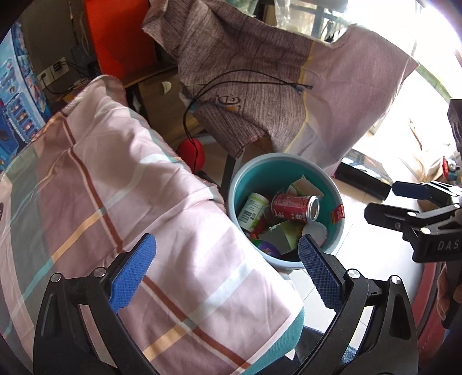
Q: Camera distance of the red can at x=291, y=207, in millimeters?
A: 340
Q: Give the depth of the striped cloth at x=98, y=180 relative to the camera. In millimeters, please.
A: 245
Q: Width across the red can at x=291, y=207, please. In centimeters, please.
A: 5
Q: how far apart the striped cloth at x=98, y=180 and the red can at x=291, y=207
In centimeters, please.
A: 36
